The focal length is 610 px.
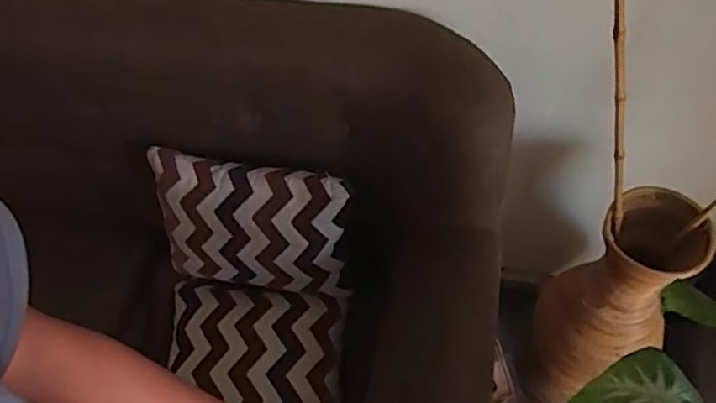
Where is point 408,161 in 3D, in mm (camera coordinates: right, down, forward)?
(78, -61, 941)

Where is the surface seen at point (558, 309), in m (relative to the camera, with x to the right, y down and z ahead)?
(0.371, 0.200, 1.137)

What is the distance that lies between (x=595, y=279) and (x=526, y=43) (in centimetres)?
41.4

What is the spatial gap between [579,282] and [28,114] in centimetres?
105.6

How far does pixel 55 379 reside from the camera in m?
0.429

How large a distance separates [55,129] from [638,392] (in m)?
1.048

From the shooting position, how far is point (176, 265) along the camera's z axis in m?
1.171

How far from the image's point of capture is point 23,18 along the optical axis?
1.061 metres

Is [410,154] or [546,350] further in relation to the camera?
[546,350]

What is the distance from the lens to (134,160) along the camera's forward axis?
1.145 metres

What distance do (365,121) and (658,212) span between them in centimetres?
46.3

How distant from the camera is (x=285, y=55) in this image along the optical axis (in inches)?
37.19

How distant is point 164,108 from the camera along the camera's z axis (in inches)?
42.07

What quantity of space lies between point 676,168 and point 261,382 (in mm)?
748

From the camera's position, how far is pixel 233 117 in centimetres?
103.0

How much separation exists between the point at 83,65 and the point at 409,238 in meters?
0.640

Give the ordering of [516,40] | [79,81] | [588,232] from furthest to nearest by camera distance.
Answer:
[588,232], [79,81], [516,40]

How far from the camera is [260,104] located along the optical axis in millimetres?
1002

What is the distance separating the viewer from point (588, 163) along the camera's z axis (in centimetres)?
111.0

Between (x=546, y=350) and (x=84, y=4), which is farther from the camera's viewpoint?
(x=546, y=350)

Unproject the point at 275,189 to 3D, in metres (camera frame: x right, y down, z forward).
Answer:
(-0.135, -0.020, 1.000)

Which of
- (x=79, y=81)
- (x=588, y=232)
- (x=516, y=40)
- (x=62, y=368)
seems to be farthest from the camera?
(x=588, y=232)
